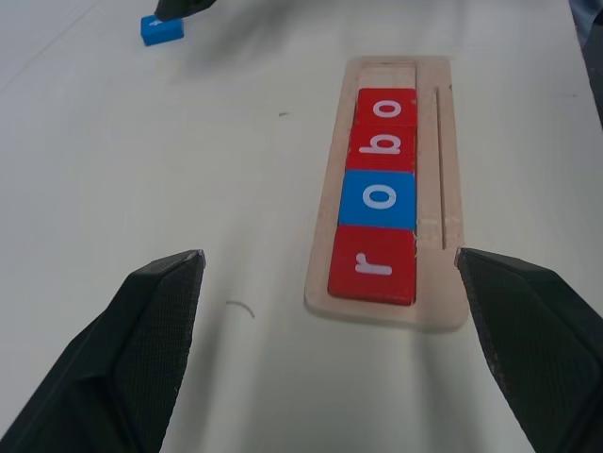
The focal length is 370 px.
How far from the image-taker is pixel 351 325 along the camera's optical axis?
141 millimetres

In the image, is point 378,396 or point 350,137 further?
point 350,137

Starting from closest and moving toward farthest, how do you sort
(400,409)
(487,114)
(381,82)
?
(400,409)
(487,114)
(381,82)

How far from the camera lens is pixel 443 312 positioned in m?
0.134

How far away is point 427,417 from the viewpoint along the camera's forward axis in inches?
4.74

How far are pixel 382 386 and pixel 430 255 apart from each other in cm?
5.3

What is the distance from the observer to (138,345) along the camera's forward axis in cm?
6.6

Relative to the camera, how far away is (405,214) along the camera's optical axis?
0.506 ft

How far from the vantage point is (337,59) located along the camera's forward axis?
0.793ft

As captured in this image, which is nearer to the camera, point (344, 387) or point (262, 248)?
point (344, 387)

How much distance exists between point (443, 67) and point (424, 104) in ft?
0.116

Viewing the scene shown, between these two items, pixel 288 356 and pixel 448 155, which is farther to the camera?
pixel 448 155

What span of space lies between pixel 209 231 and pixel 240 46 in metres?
0.161

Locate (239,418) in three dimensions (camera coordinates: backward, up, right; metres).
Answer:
(-0.127, -0.065, -0.021)

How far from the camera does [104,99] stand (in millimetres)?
249

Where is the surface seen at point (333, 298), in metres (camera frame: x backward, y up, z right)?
(-0.142, -0.027, 0.012)

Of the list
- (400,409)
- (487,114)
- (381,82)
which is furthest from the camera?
(381,82)

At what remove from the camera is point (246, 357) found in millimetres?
139

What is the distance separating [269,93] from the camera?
23.0 cm

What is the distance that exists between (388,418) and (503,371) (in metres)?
0.053

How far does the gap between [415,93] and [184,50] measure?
174 mm

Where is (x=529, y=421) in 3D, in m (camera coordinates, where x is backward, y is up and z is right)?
(-0.073, -0.038, 0.045)

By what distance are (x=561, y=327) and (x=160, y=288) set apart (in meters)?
0.076
